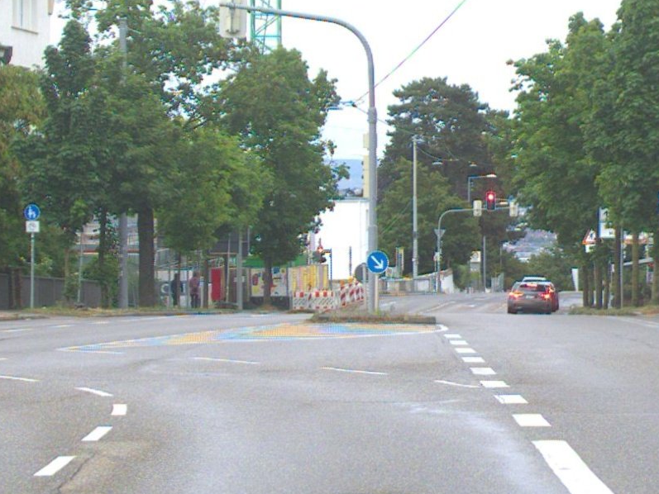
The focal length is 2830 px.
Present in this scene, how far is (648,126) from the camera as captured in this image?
76806 millimetres

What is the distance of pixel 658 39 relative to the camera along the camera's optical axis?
76152 millimetres

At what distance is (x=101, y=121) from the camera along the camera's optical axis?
77.8 m

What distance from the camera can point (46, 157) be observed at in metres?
78.0

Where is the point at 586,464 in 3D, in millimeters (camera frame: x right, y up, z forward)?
(1695, -1423, 18608)

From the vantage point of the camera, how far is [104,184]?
7822 centimetres

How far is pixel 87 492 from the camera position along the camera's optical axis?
16477 mm

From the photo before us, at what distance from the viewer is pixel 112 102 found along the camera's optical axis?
77.6m

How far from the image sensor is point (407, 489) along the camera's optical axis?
16623 millimetres

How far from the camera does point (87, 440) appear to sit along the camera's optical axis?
20.5 meters
